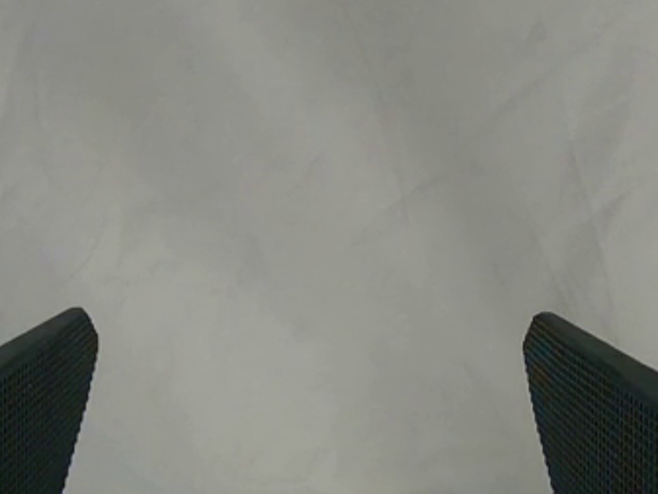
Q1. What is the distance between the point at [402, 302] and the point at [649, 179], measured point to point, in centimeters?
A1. ~12.8 cm

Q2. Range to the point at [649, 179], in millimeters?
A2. ~347 mm

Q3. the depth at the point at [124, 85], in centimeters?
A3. ~35.2 cm

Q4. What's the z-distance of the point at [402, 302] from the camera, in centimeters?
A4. ~38.2 cm

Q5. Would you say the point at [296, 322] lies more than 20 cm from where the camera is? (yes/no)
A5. Yes

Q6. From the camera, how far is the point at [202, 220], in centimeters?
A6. ~37.4 cm

